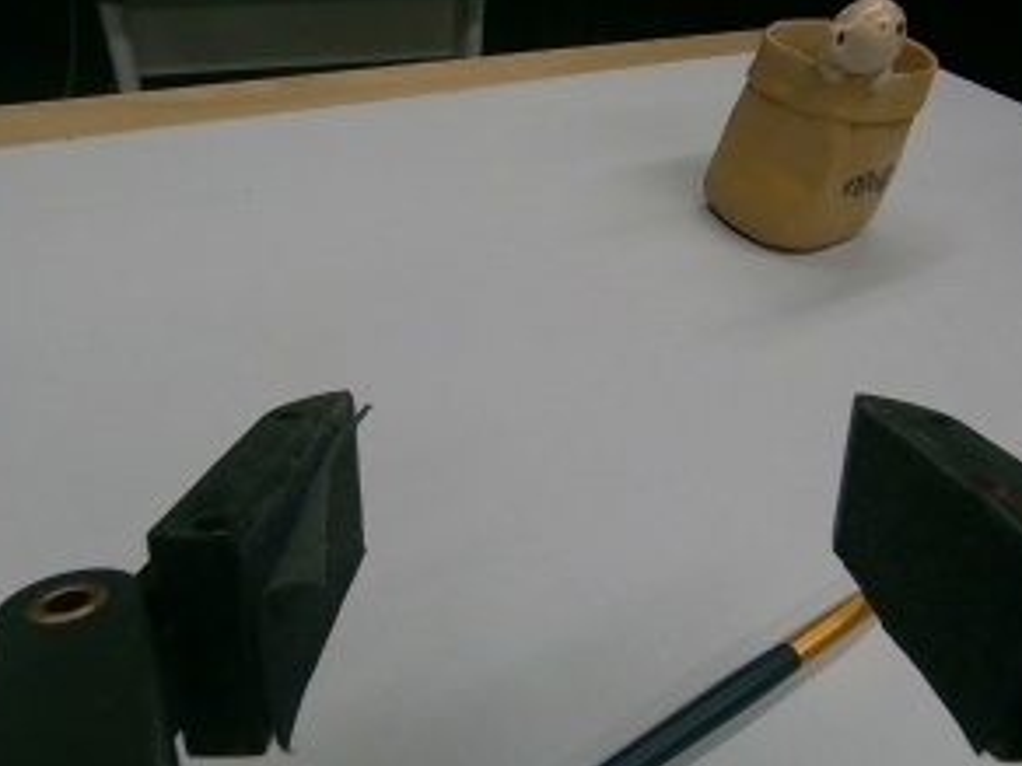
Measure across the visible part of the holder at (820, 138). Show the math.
True span ≈ 7.1 cm
Edges: (745, 86), (900, 152)
Span in pixels = √((900 - 745)² + (152 - 86)²) = 168 px
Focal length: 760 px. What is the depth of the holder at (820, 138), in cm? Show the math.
Distance = focal length · true span / span in pixels = 760 · 7.1 / 168 = 32.1 cm
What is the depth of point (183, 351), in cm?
24.7
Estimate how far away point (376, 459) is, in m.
0.222
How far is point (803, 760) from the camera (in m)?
0.171
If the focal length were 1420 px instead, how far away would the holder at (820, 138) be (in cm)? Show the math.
Distance = focal length · true span / span in pixels = 1420 · 7.1 / 168 = 60.0 cm
